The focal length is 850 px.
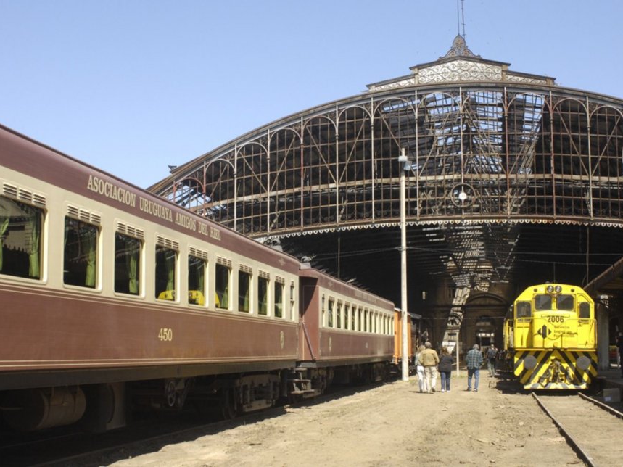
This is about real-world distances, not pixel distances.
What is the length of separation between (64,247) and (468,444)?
6739 millimetres

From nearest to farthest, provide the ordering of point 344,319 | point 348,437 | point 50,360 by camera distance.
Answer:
1. point 50,360
2. point 348,437
3. point 344,319

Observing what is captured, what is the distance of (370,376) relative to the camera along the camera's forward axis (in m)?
29.4

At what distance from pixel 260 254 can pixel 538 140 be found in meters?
32.4

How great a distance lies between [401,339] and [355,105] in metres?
14.5

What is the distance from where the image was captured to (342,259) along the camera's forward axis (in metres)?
53.8

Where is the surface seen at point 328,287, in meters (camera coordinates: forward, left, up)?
(20.83, -0.43, -1.33)

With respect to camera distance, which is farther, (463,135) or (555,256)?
(555,256)

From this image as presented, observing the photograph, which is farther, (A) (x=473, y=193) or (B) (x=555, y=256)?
(B) (x=555, y=256)

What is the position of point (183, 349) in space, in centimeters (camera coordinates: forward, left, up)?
(1174, 178, -160)

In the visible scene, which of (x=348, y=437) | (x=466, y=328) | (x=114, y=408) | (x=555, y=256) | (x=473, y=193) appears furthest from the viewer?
(x=466, y=328)

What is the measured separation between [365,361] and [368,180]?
61.9ft

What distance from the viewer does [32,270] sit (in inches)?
325

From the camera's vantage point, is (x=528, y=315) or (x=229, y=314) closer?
(x=229, y=314)

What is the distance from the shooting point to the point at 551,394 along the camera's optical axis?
24932 mm

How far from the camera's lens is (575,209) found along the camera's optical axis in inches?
1852

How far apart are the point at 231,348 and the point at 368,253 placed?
39665mm

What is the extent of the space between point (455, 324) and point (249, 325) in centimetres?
5961

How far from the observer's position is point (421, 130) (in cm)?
4570

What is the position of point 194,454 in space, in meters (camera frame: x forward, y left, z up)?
(10.94, 1.51, -2.85)

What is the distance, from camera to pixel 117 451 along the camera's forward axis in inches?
428

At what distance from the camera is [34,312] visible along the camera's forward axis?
8133mm

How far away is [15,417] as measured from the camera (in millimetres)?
8931
